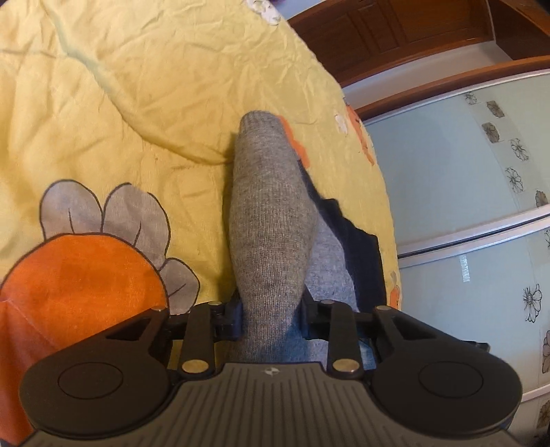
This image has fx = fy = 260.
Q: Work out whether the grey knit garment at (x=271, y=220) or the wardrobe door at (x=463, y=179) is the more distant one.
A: The wardrobe door is further.
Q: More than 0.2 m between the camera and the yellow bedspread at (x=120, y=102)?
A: nope
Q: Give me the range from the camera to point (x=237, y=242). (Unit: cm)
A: The depth is 14.7 cm.
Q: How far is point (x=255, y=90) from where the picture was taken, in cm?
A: I'd estimate 25.6 cm.
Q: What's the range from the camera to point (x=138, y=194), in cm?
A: Around 12.1 cm.
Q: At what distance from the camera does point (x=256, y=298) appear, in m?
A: 0.125 m.
